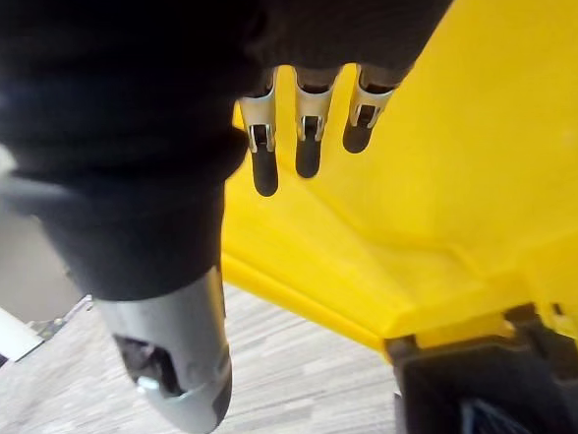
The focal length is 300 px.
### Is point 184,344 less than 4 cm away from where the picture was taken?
No.

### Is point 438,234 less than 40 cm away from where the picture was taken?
Yes.

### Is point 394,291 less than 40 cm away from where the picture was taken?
Yes.

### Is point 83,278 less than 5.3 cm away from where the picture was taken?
No.

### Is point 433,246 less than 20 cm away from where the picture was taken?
No.

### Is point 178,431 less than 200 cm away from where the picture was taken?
Yes.

